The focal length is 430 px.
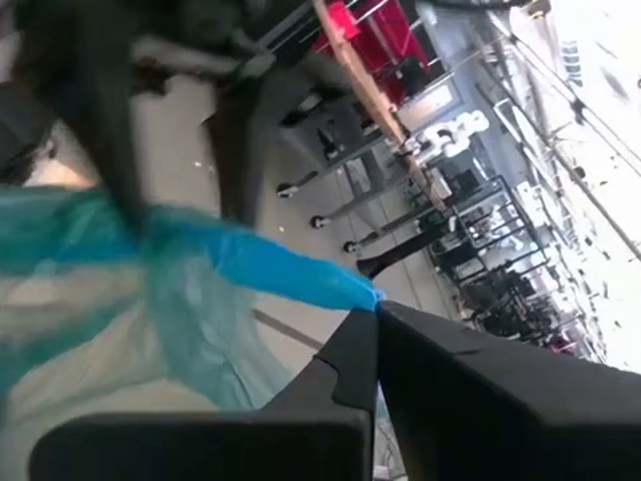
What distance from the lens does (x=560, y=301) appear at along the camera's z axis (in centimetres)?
531.5

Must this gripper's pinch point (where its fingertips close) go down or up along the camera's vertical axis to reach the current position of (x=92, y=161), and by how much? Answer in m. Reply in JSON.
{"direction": "up", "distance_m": 0.049}

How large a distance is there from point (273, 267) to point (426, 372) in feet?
0.244

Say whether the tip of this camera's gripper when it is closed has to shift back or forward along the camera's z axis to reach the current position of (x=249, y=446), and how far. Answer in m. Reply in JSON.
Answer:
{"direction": "back", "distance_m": 0.074}

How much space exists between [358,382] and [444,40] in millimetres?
5783

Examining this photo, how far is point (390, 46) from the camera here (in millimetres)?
4401

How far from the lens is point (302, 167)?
12.717 feet

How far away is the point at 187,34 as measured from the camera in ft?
0.608

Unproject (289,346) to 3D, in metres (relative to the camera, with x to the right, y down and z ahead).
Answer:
(-0.181, 0.621, 2.529)

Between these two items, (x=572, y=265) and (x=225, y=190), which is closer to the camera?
(x=225, y=190)

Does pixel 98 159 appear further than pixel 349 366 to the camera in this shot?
Yes

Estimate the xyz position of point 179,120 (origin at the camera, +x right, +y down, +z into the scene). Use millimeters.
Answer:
(-853, -725, 2646)

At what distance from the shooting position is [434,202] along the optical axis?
145.93 inches

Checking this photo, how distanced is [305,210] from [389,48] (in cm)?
206.1

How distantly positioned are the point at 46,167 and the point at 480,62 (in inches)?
215.47

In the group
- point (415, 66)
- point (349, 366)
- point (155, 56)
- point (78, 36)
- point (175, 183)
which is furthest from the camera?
point (415, 66)

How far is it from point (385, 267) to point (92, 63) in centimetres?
406.0

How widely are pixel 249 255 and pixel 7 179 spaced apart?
16.25 inches

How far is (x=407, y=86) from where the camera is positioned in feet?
14.719

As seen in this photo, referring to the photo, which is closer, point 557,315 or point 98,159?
point 98,159

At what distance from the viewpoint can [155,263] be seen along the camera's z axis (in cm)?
16.9

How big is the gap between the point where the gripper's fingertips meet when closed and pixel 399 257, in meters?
4.020

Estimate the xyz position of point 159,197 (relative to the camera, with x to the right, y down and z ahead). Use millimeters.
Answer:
(-794, -214, 2156)

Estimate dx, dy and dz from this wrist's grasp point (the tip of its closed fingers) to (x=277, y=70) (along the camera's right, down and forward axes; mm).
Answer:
(-34, -99, 95)

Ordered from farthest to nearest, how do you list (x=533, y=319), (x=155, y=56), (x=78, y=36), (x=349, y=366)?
(x=533, y=319), (x=155, y=56), (x=78, y=36), (x=349, y=366)

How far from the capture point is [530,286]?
5377mm

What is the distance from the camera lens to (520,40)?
4.917m
